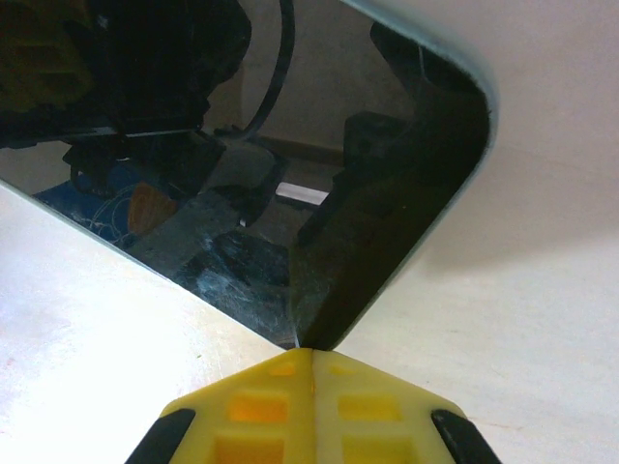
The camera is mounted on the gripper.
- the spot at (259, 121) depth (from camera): 7.3 centimetres
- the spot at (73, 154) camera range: 8.7 centimetres
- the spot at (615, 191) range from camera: 6.5 centimetres
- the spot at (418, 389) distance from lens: 7.2 centimetres
